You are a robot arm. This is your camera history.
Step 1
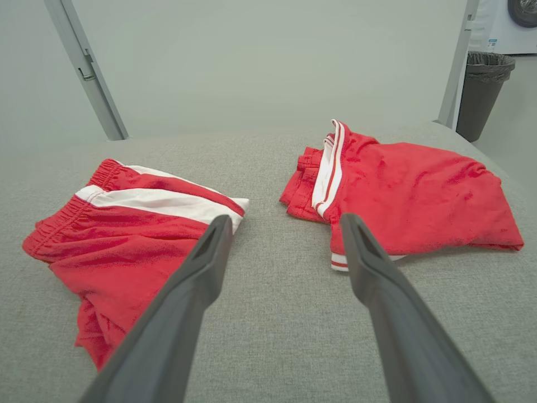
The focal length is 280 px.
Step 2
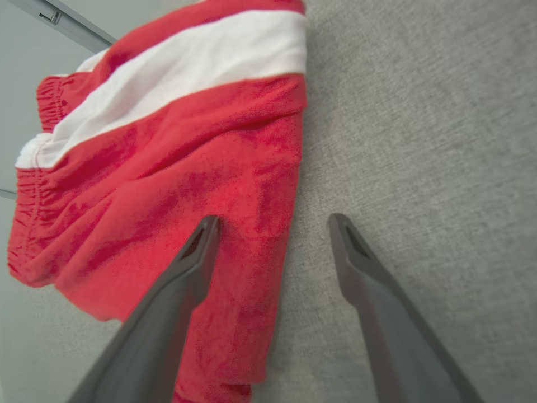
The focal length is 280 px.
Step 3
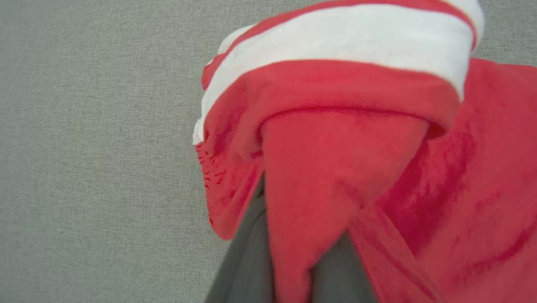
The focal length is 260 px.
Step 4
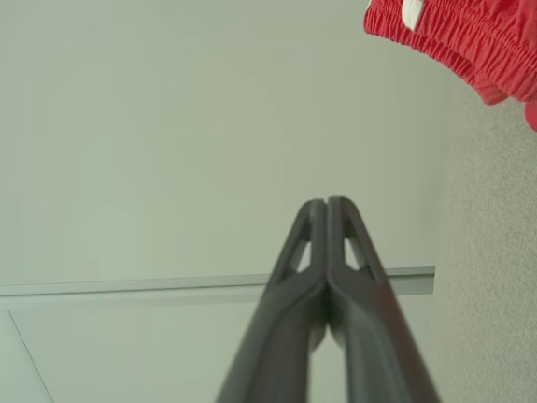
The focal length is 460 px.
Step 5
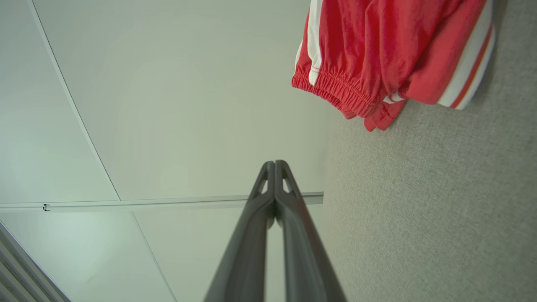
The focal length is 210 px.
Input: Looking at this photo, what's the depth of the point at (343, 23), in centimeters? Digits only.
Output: 14.6
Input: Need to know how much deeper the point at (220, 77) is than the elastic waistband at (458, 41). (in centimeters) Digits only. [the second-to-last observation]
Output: 31.1
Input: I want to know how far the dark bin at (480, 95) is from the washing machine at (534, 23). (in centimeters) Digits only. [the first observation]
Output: 194.4
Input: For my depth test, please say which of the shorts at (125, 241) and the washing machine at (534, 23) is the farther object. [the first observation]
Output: washing machine
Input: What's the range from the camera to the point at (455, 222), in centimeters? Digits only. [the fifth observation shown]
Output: 13.1
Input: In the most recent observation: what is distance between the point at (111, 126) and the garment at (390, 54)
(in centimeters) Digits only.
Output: 58.4
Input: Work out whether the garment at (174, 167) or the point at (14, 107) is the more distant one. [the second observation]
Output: point at (14, 107)
